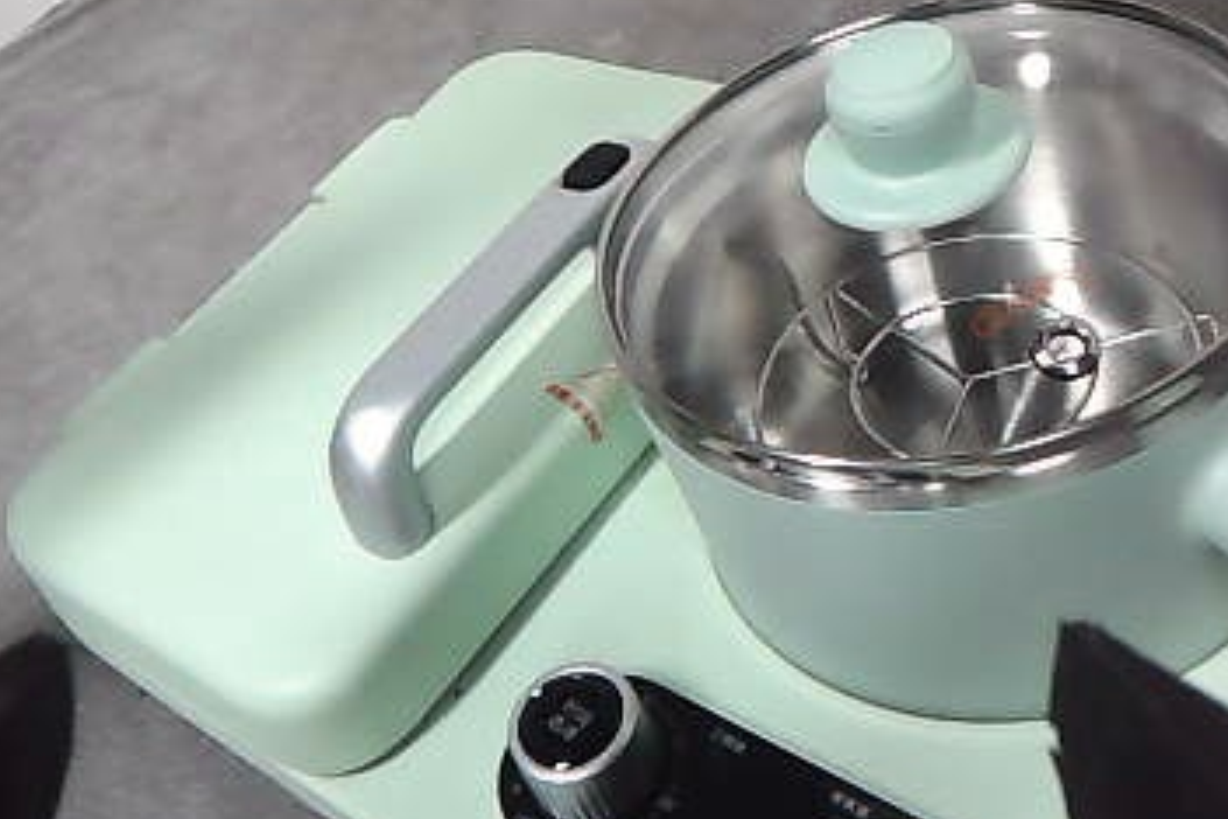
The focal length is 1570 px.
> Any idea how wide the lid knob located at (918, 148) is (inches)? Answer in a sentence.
The lid knob located at (918, 148) is roughly 1.7 inches across.
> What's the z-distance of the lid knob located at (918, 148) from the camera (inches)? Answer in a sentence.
The z-distance from the camera to the lid knob located at (918, 148) is 12.9 inches.
